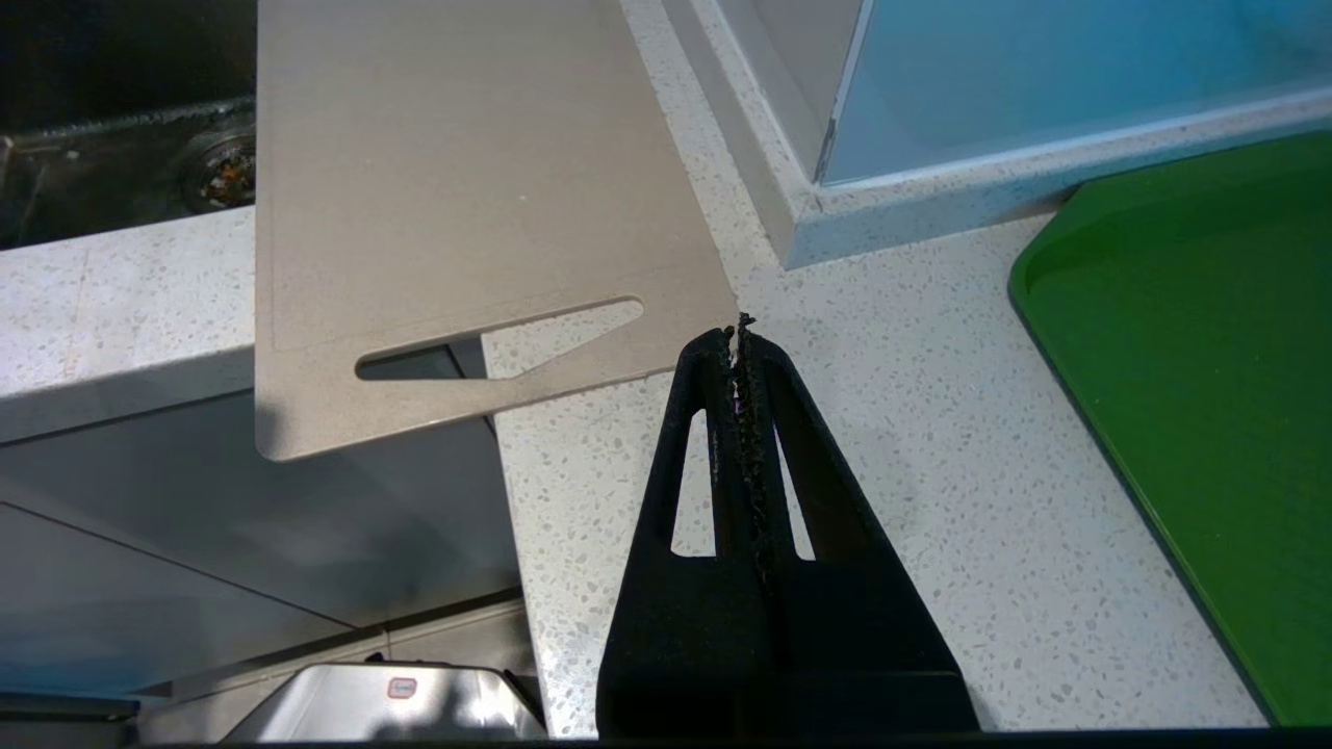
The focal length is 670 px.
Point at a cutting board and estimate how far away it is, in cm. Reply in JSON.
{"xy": [479, 206], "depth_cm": 39.5}
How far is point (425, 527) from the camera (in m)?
0.707
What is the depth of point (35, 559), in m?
0.531
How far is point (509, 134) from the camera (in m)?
0.419
